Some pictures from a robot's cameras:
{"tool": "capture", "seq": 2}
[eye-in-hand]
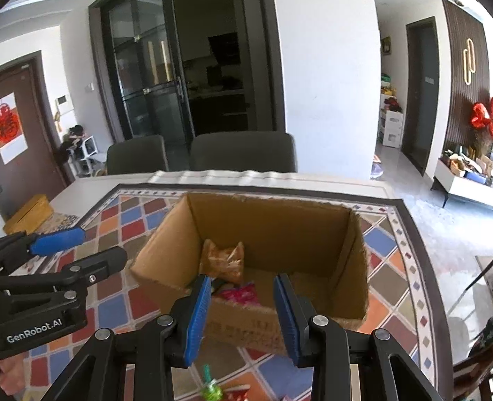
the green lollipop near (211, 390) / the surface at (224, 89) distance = 141.6 inches.
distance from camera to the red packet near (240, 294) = 11.6 inches.
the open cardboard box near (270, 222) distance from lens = 11.2 inches.
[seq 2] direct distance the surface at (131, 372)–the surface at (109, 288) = 7.4 inches.
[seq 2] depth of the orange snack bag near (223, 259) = 12.3 inches.
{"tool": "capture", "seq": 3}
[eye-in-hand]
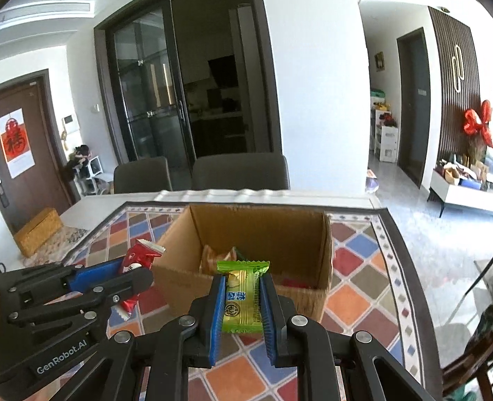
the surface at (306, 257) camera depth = 13.5 inches.
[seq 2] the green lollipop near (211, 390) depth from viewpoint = 6.8 inches.
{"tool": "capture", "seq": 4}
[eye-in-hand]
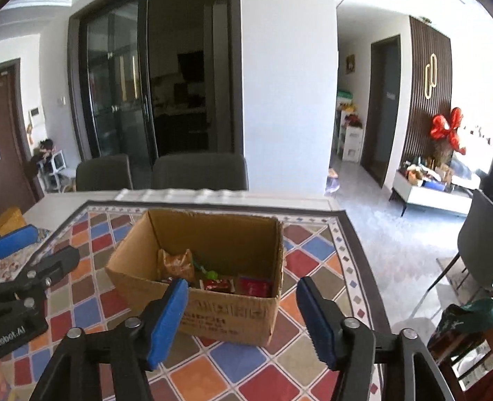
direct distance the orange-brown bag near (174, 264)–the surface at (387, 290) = 56.0 inches.
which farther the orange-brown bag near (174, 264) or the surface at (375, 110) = The surface at (375, 110).
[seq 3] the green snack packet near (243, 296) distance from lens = 4.1 inches.
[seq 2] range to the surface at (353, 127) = 45.8 inches.
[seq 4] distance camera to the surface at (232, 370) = 9.5 inches.
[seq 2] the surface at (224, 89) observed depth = 123.3 inches.
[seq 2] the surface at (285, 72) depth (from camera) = 42.8 inches.
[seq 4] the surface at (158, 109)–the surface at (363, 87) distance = 134.9 inches.
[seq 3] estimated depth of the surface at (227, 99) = 131.5 inches.
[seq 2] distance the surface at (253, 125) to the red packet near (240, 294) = 58.9 inches.
